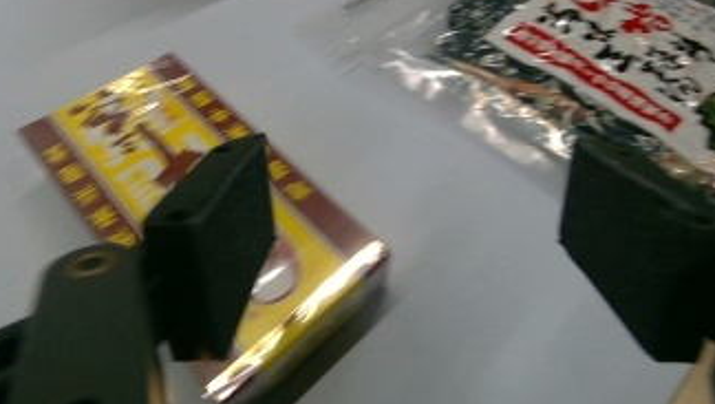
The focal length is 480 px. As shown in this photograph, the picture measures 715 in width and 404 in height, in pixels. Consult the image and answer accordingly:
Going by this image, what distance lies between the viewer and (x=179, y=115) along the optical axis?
167 mm

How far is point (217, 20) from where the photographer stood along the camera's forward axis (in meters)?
0.23

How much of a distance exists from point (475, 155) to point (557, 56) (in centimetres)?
6.7

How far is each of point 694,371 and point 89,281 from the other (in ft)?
0.54

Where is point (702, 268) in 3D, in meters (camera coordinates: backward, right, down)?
(-0.069, 0.052, 0.010)

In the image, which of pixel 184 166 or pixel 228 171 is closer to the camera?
pixel 228 171

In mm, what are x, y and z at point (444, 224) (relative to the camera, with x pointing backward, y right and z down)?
(-171, 31, 8)

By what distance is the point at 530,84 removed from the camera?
204 mm

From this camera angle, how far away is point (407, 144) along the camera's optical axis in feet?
0.63

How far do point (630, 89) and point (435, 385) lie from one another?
14.7cm

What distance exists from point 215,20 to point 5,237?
0.425 feet

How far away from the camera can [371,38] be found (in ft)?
0.74

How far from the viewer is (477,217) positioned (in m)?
0.17

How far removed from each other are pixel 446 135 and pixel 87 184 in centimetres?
12.9

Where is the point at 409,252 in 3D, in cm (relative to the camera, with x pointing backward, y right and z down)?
(-16.4, 1.8, 1.7)

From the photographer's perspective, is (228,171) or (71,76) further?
(71,76)

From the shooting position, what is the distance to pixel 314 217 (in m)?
0.14

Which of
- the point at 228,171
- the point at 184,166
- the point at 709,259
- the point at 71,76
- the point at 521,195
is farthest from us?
the point at 71,76

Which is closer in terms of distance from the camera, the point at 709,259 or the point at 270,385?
the point at 709,259

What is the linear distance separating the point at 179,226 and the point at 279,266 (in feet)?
0.22

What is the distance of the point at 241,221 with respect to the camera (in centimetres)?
9.0

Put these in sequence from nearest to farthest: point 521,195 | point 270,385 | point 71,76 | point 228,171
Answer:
point 228,171 < point 270,385 < point 521,195 < point 71,76

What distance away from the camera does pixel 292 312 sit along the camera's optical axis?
5.14 inches
